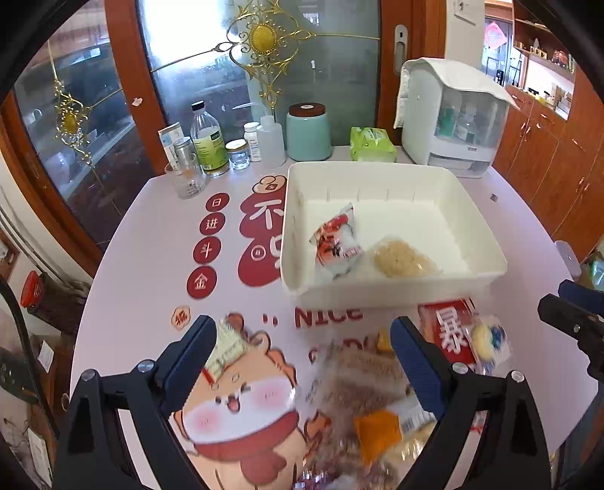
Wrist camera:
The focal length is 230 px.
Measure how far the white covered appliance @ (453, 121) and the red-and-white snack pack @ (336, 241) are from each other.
about 431 mm
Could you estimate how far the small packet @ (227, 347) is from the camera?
about 269 mm
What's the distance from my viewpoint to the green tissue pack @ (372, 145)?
about 464 mm
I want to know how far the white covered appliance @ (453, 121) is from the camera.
about 382 mm
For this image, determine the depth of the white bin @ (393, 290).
about 256 mm
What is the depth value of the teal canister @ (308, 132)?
about 476 mm
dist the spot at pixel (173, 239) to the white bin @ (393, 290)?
about 407 mm
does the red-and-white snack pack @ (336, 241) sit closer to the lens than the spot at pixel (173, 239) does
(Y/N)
Y
